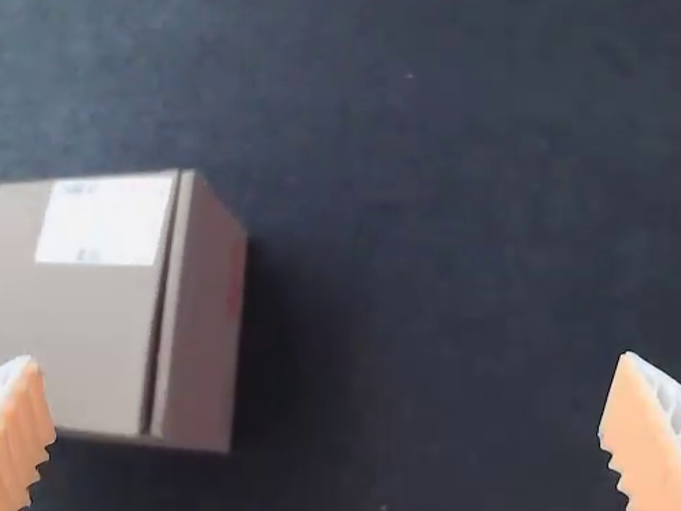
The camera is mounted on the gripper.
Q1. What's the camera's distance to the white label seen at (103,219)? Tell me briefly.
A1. It's about 35.1 centimetres away.

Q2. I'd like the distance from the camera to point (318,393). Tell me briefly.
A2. It's 39.3 centimetres away.

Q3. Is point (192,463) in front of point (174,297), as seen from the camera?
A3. nope

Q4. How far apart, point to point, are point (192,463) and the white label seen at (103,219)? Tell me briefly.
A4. Close to 14.2 centimetres.

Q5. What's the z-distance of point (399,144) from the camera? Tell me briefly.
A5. Point (399,144) sits about 43.5 centimetres away.

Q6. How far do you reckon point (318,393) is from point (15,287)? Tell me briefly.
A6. About 16.8 centimetres, straight-line.

